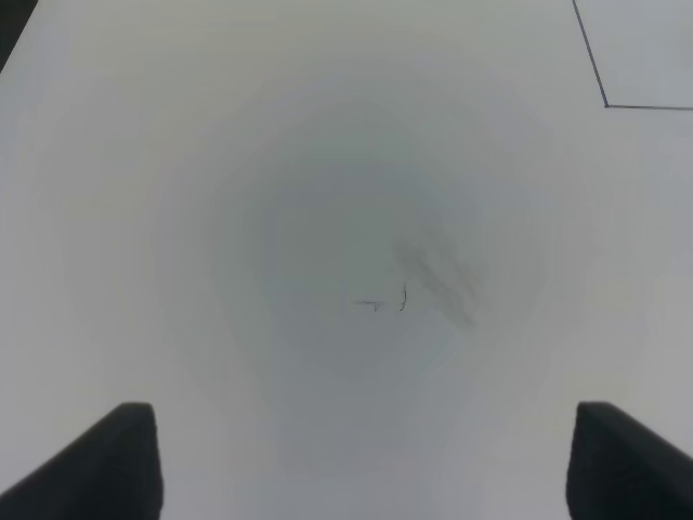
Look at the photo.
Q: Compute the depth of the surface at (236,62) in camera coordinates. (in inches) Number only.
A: 19.9
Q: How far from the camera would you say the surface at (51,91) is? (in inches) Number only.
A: 19.0
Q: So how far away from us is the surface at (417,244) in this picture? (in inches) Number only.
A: 16.3
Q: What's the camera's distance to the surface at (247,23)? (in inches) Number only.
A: 20.9
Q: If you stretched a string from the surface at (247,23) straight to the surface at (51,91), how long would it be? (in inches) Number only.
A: 6.2
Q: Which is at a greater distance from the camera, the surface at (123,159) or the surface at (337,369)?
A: surface at (123,159)
